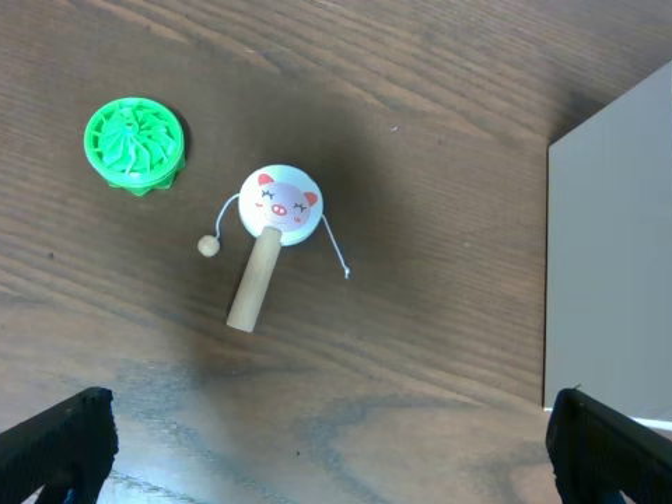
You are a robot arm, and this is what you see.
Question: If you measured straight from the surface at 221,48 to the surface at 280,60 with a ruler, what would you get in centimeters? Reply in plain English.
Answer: Just about 3.9 cm.

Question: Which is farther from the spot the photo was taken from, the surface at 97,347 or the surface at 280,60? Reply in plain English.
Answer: The surface at 280,60.

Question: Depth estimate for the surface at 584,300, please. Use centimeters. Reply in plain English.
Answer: The depth is 26.6 cm.

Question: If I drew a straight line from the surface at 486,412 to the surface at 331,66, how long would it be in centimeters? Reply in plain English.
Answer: It comes to 24.6 cm.

